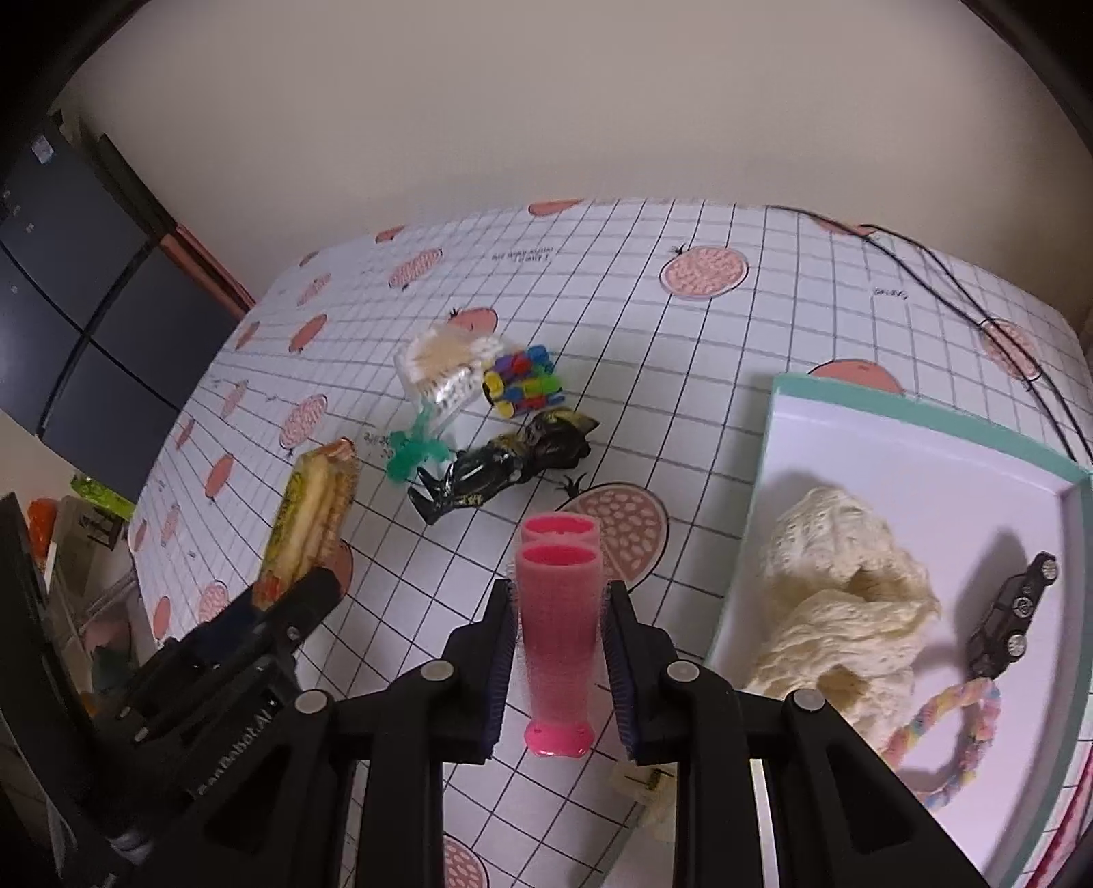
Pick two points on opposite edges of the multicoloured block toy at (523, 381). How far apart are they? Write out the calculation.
Physical size ≈ 4.3 cm
Edges: (484, 394), (555, 371)
Apparent size = √((555 − 484)² + (394 − 371)²) = 75 px
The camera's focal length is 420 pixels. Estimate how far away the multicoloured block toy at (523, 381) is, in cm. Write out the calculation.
Distance = focal length × physical size ÷ apparent size = 420 × 4.3 ÷ 75 = 24.1 cm
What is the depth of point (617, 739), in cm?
15.7
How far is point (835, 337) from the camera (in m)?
0.203
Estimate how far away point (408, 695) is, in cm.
6.8
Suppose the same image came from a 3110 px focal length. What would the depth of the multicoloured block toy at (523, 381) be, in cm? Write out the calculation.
Distance = focal length × physical size ÷ apparent size = 3110 × 4.3 ÷ 75 = 178.3 cm
